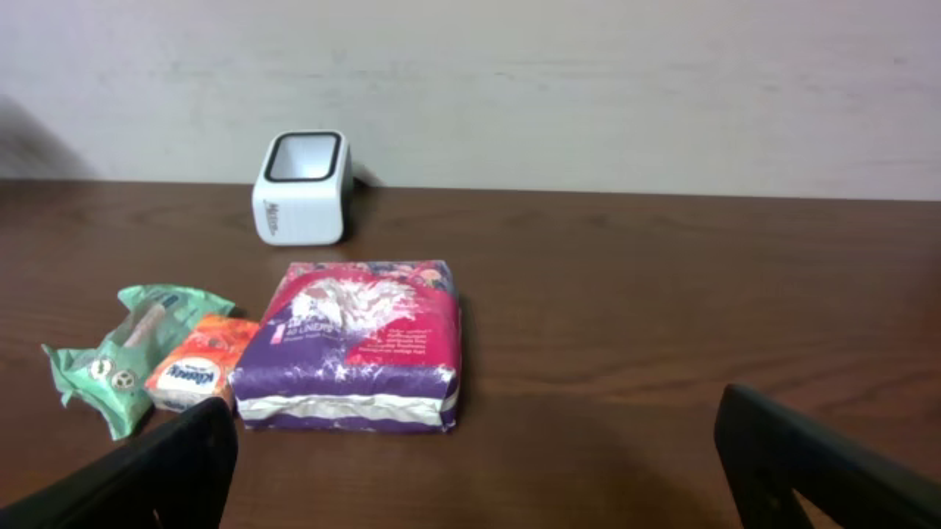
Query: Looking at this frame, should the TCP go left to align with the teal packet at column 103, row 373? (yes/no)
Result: Yes
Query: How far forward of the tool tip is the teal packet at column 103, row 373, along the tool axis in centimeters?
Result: 16.1 cm
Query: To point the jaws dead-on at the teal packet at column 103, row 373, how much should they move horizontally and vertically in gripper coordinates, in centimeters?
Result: 22.2 cm to the left, 11.1 cm down
